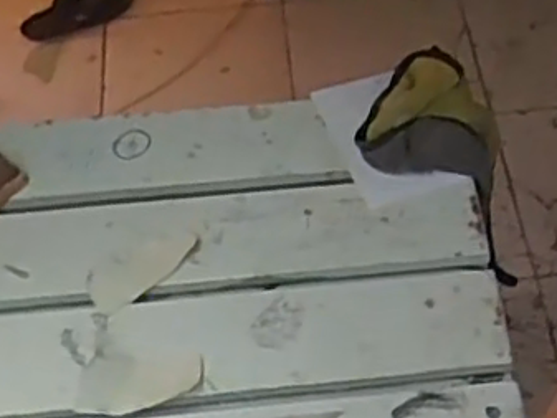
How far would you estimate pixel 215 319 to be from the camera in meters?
0.759

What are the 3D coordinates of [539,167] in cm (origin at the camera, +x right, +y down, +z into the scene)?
(49.6, -7.9, 174.3)

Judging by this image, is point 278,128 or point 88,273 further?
point 278,128

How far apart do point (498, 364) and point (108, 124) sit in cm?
41.6

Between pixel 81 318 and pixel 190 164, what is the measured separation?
0.172 meters

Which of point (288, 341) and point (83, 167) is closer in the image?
point (288, 341)

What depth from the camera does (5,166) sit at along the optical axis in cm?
84.6

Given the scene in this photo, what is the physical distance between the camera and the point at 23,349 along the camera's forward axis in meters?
0.757

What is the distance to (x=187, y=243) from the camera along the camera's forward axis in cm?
80.5

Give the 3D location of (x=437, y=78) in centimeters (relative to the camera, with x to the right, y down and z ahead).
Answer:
(14.6, -12.1, 85.9)

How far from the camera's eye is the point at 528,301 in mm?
1603

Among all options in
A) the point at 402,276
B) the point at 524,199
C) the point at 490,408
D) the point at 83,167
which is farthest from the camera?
the point at 524,199

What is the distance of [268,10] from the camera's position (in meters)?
1.973

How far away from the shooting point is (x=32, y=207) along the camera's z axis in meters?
0.849

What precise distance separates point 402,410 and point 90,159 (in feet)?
1.203

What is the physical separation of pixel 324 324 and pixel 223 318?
81 mm

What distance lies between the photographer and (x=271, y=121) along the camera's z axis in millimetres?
872

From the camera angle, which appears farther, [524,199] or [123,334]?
[524,199]

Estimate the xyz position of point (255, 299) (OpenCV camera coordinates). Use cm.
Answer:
(-1.9, 7.4, 76.9)

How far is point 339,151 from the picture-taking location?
84.2 cm

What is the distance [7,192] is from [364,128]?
319 mm

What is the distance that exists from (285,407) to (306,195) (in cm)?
20.1

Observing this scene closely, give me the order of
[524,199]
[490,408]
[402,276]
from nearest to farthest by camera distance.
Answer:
[490,408], [402,276], [524,199]
